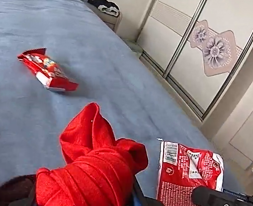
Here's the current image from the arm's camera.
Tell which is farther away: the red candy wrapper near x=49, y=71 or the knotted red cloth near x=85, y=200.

red candy wrapper

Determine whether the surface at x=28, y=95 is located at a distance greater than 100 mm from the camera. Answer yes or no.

Yes.

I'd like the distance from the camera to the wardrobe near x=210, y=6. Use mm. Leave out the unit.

1521

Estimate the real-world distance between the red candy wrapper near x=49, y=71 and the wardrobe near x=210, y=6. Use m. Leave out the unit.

1.642

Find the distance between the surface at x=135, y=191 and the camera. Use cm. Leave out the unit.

10.0

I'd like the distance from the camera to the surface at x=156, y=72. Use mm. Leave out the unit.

1951

